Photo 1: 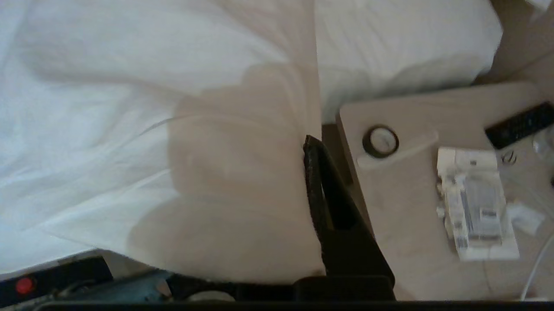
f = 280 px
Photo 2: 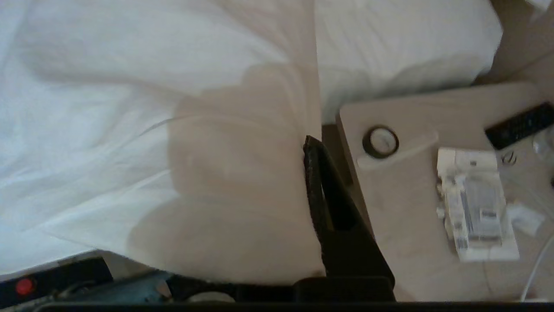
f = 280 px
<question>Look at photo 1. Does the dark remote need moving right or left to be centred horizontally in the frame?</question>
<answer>left</answer>
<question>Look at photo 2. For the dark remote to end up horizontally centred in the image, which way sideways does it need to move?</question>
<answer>left</answer>
